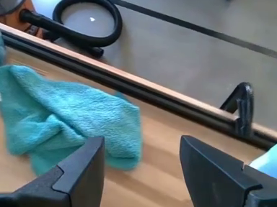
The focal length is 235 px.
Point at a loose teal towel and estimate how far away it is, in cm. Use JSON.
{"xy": [66, 122], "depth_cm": 33.9}
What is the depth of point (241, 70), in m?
1.585
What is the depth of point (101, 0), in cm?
183.5
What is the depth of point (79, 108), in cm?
35.8
